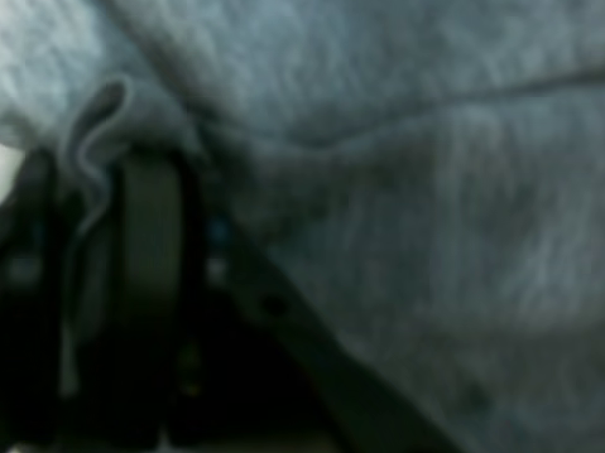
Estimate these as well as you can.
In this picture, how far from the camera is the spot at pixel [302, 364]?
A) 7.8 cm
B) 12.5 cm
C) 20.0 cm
A
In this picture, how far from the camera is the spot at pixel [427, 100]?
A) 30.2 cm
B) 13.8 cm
B
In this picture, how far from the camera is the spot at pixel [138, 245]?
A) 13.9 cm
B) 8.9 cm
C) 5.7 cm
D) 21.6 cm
B
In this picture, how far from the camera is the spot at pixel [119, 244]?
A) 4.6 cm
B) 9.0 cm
B
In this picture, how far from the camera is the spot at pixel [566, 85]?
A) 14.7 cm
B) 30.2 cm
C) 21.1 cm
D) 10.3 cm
A
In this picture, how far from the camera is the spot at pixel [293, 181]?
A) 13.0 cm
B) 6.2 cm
A
